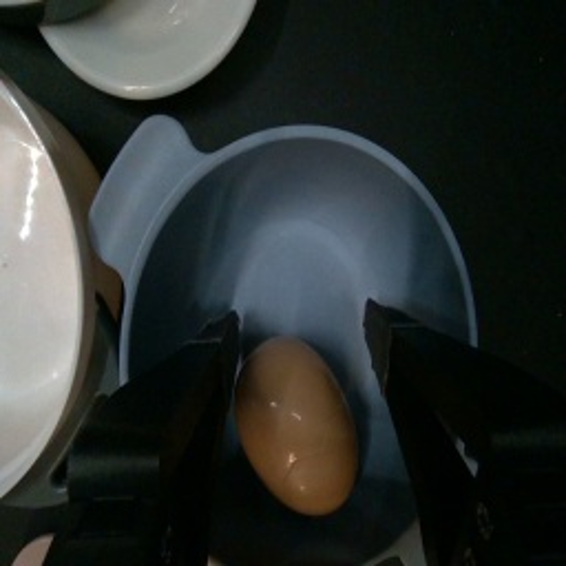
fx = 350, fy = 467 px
How far from the camera would you say the surface at (x=109, y=423) is?
7.6 cm
How far from the camera would you say the white bowl located at (x=34, y=334) is?
15.8 cm
How far from the camera would you say the surface at (x=449, y=346) is?
10.0 cm
